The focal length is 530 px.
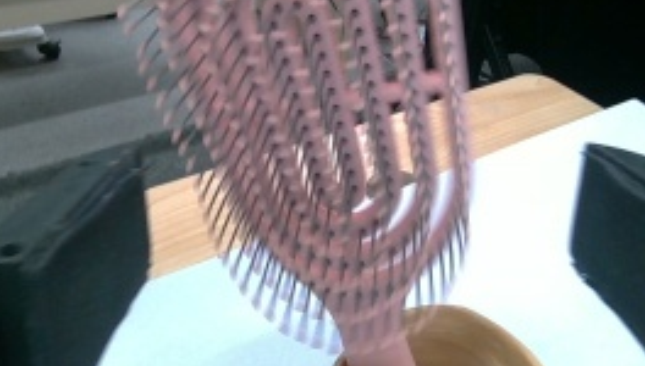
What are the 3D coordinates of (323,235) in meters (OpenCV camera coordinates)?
(0.000, 0.012, 0.129)

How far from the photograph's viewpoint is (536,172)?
39.5cm

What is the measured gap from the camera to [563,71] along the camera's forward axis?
1388mm

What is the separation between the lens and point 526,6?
139.0 cm

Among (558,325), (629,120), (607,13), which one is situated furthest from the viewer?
(607,13)

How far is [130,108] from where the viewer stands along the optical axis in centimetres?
149.1

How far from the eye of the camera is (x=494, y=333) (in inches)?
7.82

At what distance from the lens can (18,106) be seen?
1.461 m

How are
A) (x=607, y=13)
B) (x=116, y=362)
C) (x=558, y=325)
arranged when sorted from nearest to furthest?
(x=116, y=362) → (x=558, y=325) → (x=607, y=13)

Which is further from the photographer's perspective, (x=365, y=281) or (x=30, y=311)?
(x=365, y=281)

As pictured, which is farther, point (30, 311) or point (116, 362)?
point (116, 362)

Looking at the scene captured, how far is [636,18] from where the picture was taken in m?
1.149

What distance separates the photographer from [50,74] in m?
1.594

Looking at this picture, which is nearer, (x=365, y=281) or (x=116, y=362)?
(x=365, y=281)

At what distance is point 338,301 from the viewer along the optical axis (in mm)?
136

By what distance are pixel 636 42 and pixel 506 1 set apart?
35.6 centimetres

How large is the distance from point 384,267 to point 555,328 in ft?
0.670

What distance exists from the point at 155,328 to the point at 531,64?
1404 millimetres

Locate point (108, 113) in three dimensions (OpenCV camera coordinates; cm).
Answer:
(-60.3, -19.7, 146.4)

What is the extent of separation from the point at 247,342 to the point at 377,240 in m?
0.167

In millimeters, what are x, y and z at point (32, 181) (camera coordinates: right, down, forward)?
(-691, -3, 1243)

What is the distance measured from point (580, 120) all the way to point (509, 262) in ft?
0.620

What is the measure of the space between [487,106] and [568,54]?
1010 mm
